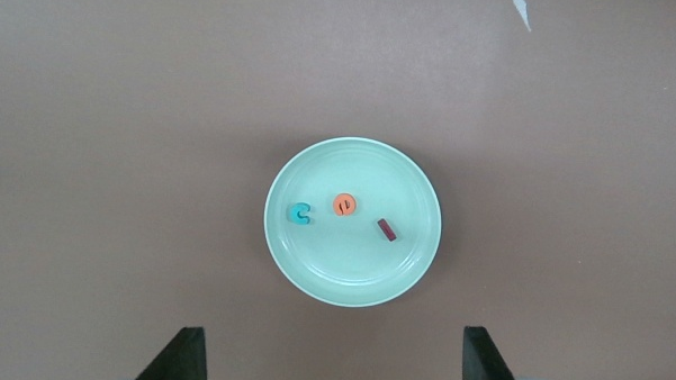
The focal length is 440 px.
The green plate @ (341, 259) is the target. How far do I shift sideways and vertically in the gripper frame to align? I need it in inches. 0.6 in to the left; 2.8 in down
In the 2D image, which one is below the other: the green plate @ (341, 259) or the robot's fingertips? the robot's fingertips
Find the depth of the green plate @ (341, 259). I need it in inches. 20.3 in
